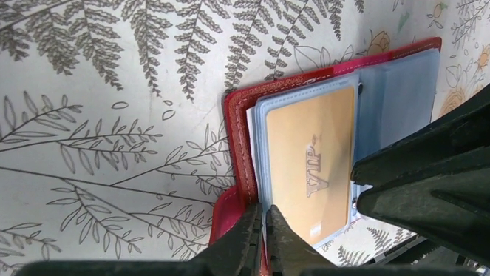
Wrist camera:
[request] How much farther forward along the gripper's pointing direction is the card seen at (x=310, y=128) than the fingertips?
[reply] About 3.1 cm.
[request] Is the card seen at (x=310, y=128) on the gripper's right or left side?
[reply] Going by the photo, right.
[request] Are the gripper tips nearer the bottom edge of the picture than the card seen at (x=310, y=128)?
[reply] Yes.
